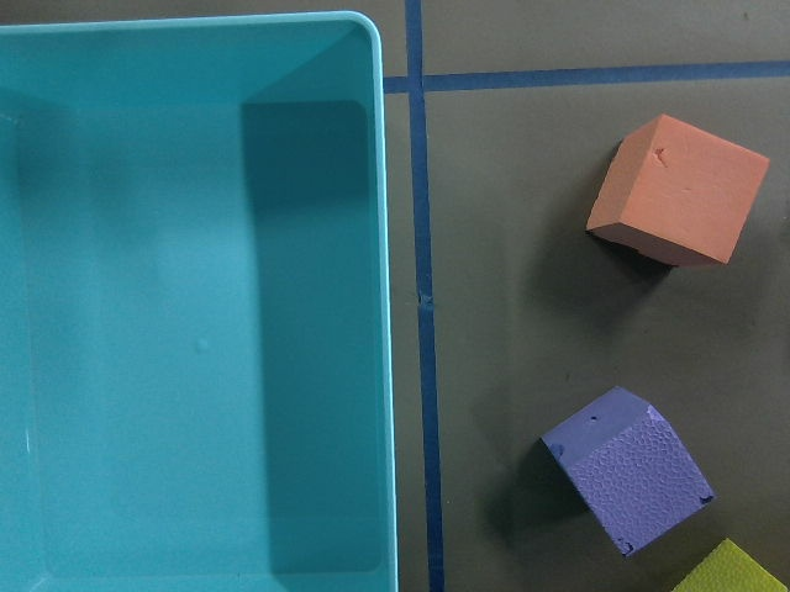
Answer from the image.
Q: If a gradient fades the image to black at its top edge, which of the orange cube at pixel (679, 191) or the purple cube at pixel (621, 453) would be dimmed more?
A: the orange cube
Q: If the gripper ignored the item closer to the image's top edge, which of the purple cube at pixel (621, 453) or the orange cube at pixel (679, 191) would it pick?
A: the purple cube
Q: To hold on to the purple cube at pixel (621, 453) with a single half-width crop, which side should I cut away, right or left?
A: left
